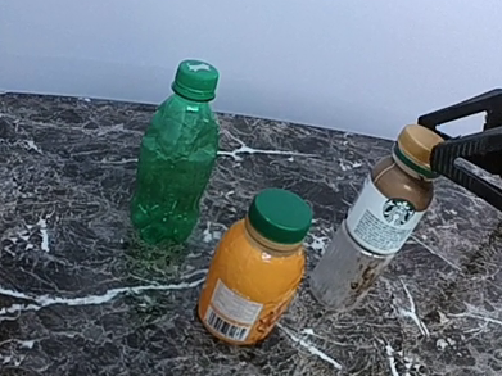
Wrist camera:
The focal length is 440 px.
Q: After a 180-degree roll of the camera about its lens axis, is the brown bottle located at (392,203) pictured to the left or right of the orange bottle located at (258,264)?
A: left
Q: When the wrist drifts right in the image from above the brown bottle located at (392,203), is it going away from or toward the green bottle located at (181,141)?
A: away from
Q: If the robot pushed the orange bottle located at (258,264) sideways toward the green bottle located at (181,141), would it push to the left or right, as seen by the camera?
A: left
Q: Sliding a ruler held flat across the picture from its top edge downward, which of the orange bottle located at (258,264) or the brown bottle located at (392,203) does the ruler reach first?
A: the brown bottle
